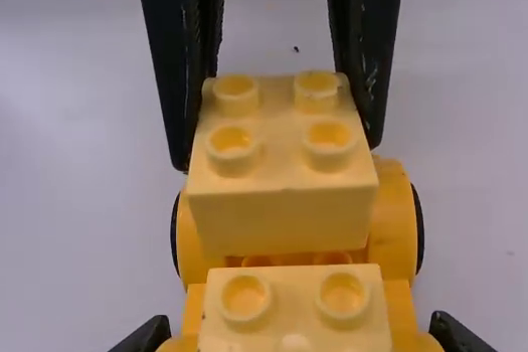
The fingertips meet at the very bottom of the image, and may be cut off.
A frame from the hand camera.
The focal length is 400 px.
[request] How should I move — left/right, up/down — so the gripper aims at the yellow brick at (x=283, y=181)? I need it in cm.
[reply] left: 0.3, up: 4.4
